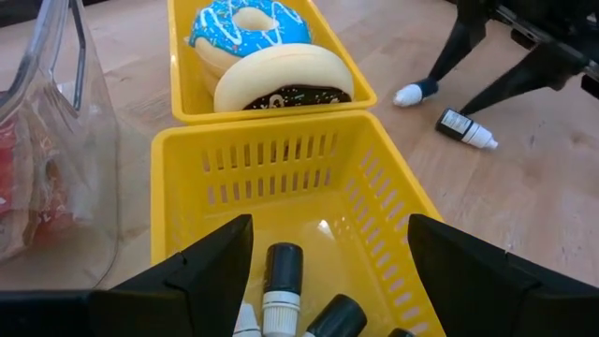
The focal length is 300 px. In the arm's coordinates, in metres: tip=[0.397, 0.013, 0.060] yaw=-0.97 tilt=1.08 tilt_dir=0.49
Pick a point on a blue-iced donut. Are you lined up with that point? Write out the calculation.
Blue-iced donut: pixel (245, 26)
Where the gripper would land if lowered straight down: (304, 277)
Error right in the image ≈ -0.047 m
Error up in the image ≈ 0.150 m
Image right, in the arm's axes = (cos(yaw), sin(yaw)) = (cos(-0.97), sin(-0.97)) = (0.565, -0.825)
Image up, in the arm's axes = (-sin(yaw), cos(yaw)) = (0.825, 0.565)
Move = error right × image right + error up × image up = -0.047 × (0.565, -0.825) + 0.150 × (0.825, 0.565) = (0.097, 0.124) m
Goal = tip + move = (0.397, 0.013) + (0.097, 0.124) = (0.494, 0.137) m
Length of the move = √(0.097² + 0.124²) = 0.157 m
Lined up (within 0.02 m)? 0.157 ≥ 0.02, so no
